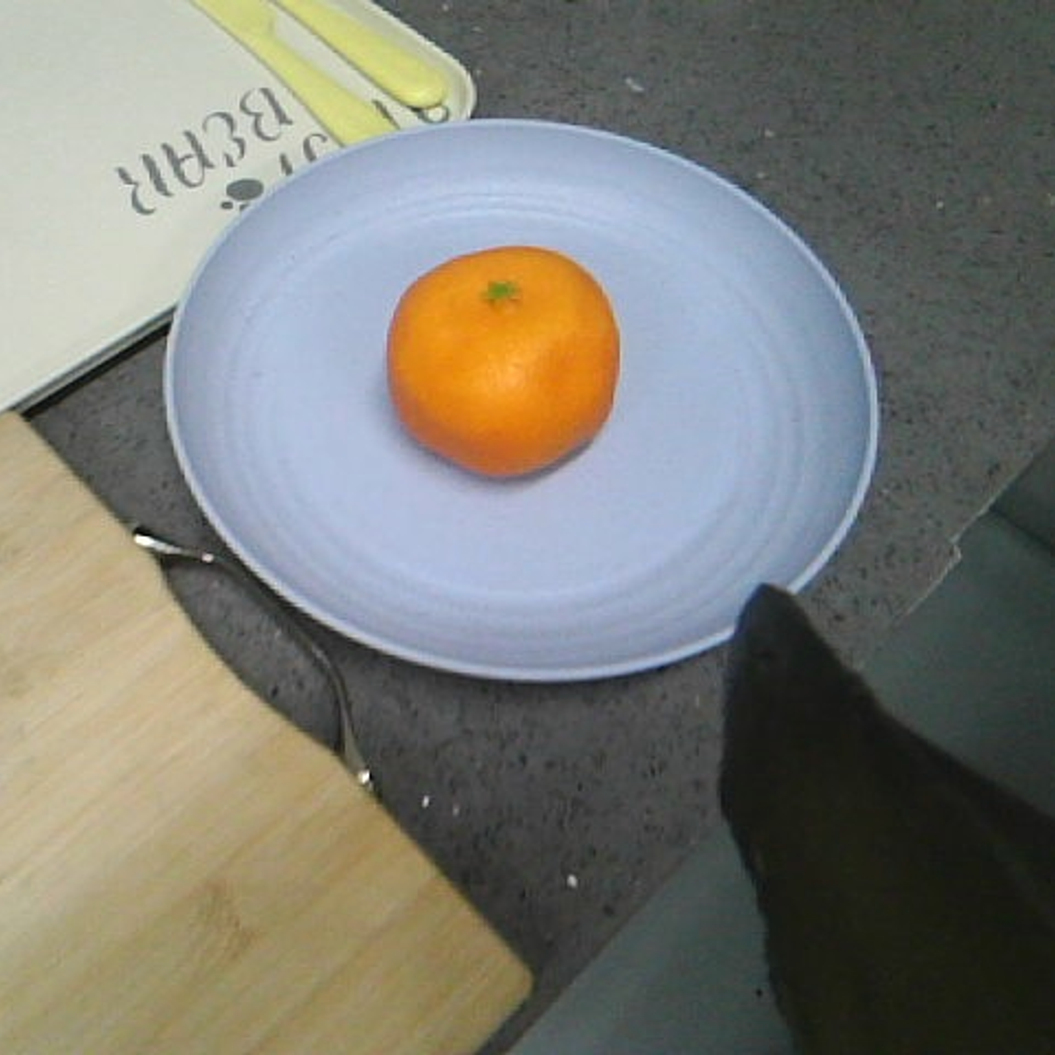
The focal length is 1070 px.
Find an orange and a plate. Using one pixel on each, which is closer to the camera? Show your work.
Orange: pixel (504, 363), depth ≈ 31.1 cm
Plate: pixel (735, 440), depth ≈ 35.8 cm
Comparison: 31.1 < 35.8
Answer: orange
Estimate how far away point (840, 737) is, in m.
0.09
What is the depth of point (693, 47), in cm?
47.3
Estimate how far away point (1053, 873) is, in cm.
6.7
